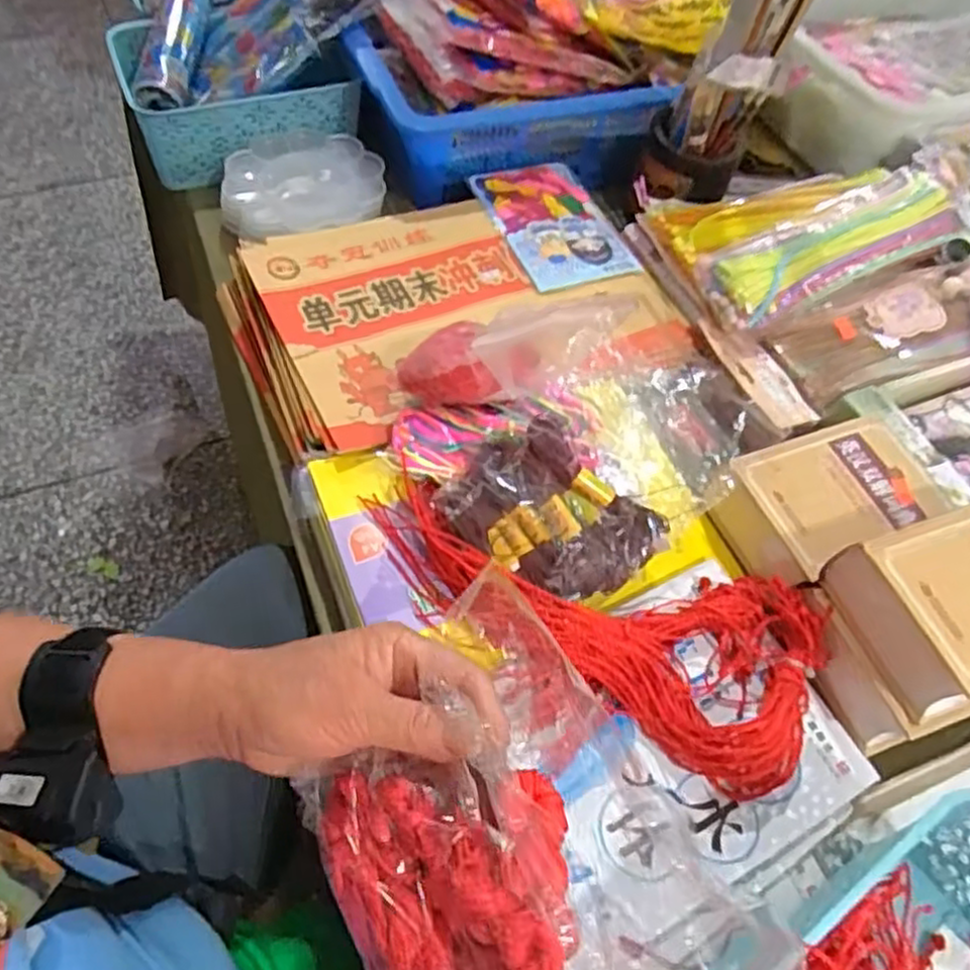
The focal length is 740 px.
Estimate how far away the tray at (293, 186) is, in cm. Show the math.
Edges: (219, 197), (385, 168)
Physical span ≈ 18.6 cm
Span in pixels = √((385 - 219)² + (197 - 168)²) = 169 px
Depth = focal length × physical span / span in pixels = 740 × 18.6 / 169 = 81.4 cm
